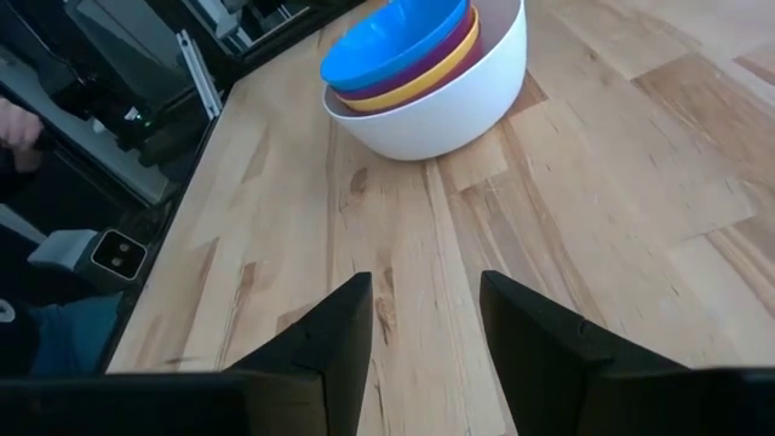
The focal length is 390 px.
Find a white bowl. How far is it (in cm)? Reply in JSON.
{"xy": [415, 132], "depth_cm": 24.9}
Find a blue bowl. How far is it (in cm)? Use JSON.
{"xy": [400, 34], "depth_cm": 32.2}
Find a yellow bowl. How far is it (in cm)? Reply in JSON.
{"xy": [407, 91], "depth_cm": 24.3}
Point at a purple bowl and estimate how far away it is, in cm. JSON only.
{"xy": [455, 36], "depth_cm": 23.7}
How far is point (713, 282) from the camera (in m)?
0.159
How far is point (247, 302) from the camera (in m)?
0.296
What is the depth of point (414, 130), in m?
0.248
